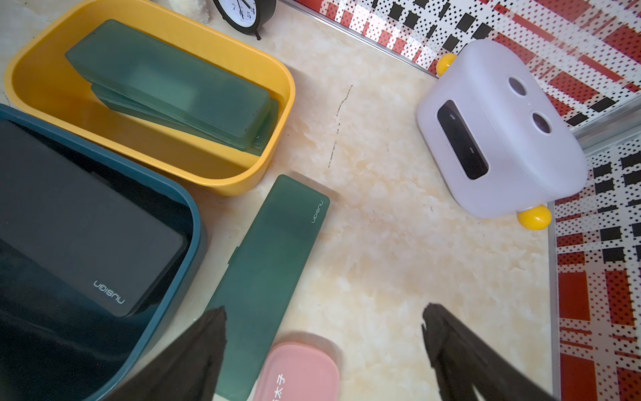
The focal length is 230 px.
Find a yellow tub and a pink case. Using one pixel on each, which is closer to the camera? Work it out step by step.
Yellow tub: pixel (85, 116), depth ≈ 26.1 cm
Pink case: pixel (299, 375), depth ≈ 22.4 cm
Depths: 22.4 < 26.1
Closer: pink case
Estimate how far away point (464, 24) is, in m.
0.376
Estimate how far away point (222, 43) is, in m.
0.272
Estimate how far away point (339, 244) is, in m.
0.278
